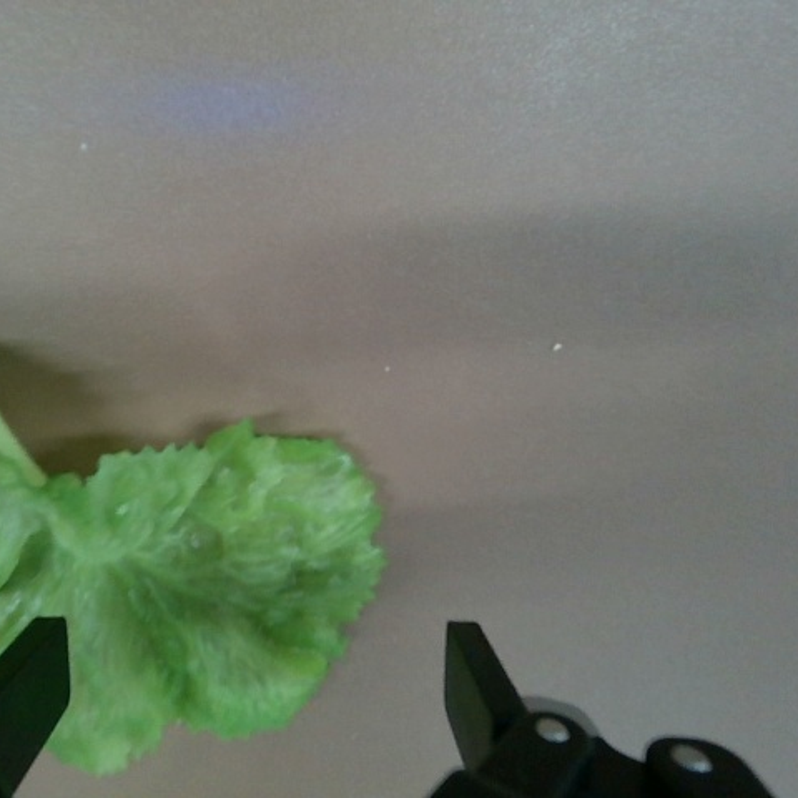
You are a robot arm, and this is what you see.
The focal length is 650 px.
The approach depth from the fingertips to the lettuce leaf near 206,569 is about 0.018 m.
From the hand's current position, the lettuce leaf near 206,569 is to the left.
